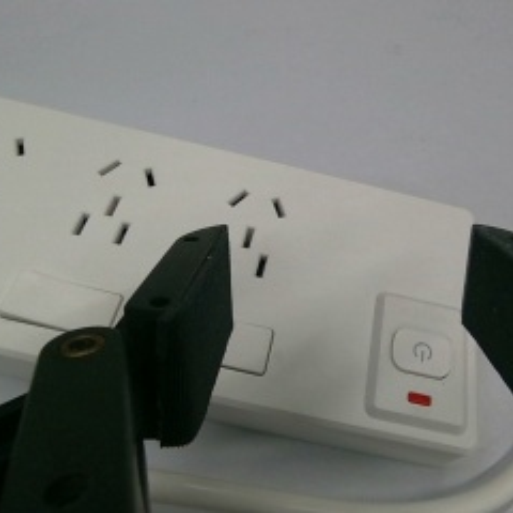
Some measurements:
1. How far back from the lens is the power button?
The photo places the power button at a depth of 13.3 centimetres.
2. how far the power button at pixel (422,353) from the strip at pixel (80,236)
The estimated distance from the strip to the power button is 10.7 centimetres.
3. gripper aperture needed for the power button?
The real width of the power button is roughly 1.7 centimetres.
